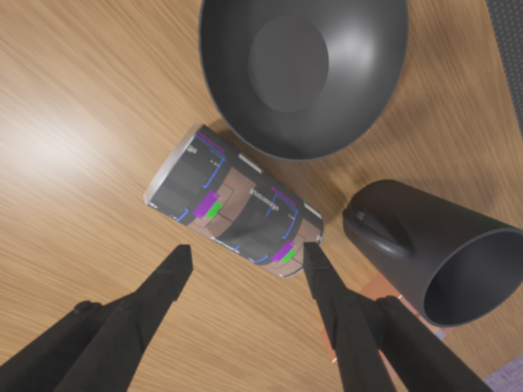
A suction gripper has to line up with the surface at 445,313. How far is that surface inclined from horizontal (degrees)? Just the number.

90

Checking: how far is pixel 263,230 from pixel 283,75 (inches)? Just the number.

4.7

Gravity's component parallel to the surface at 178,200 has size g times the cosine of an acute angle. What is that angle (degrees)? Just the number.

76

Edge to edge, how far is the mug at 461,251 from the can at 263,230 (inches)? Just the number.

0.8

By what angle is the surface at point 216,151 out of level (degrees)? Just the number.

54

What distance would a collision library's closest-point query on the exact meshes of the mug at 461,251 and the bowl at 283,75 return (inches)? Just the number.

2.1

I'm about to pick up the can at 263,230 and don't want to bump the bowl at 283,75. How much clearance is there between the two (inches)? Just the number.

0.3

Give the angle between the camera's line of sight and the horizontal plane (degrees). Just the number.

66

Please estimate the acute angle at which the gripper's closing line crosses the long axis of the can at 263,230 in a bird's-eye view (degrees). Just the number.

41

